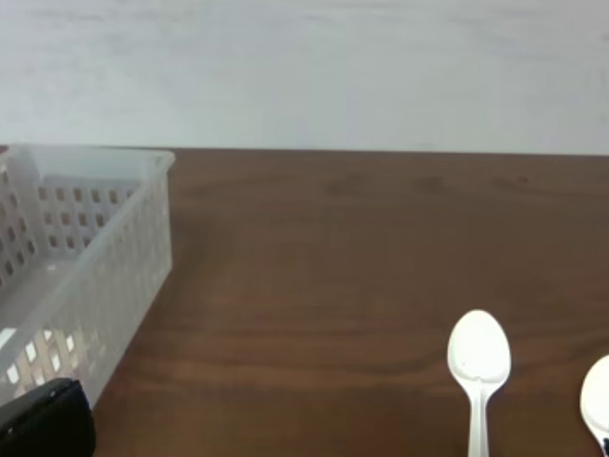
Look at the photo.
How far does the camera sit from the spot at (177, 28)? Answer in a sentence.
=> The z-distance from the camera to the spot at (177, 28) is 559 mm.
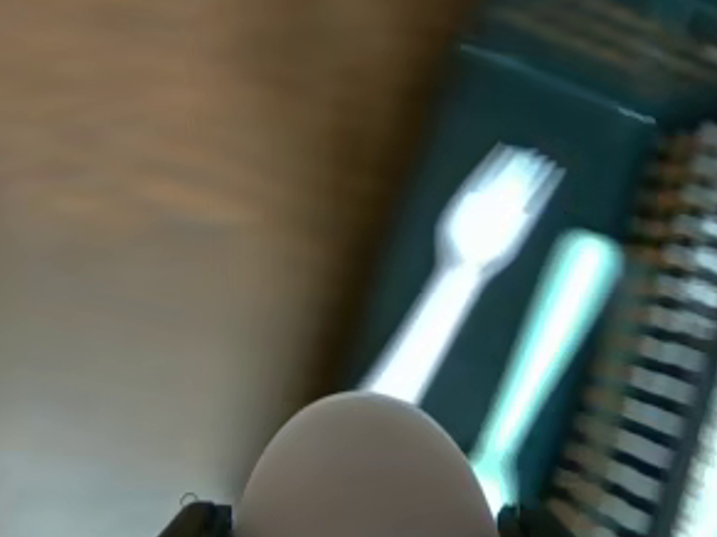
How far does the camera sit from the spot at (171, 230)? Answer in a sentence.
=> The z-distance from the camera to the spot at (171, 230) is 320 mm.
